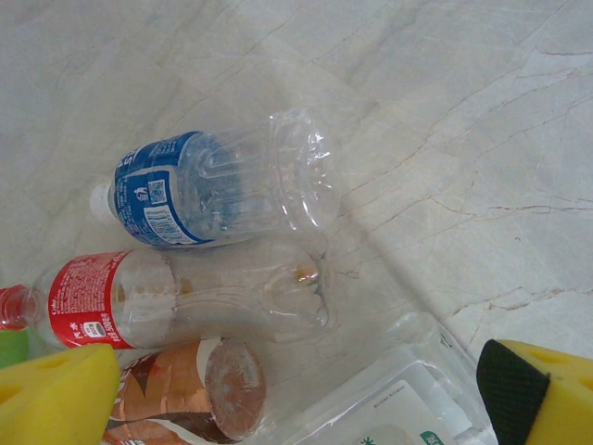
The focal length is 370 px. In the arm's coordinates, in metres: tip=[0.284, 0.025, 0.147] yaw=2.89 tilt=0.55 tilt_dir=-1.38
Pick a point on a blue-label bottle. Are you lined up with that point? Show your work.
Blue-label bottle: at (218, 185)
Spot straight below the gripper: (353, 287)
Offset right in the image ~ -0.058 m
Offset up in the image ~ 0.057 m
Image right, in the arm's axes = (cos(yaw), sin(yaw)) = (cos(2.89), sin(2.89)) = (-0.969, 0.249)
Image up, in the arm's axes = (-sin(yaw), cos(yaw)) = (-0.249, -0.969)
Move = offset right * image right + offset up * image up = -0.058 * (-0.969, 0.249) + 0.057 * (-0.249, -0.969) = (0.042, -0.070) m
Target = tip + move = (0.284, 0.025) + (0.042, -0.070) = (0.326, -0.045) m
Length of the move = sqrt(0.042**2 + (-0.070)**2) = 0.082 m
Lined up (within 0.02 m)? 0.082 >= 0.02, so no
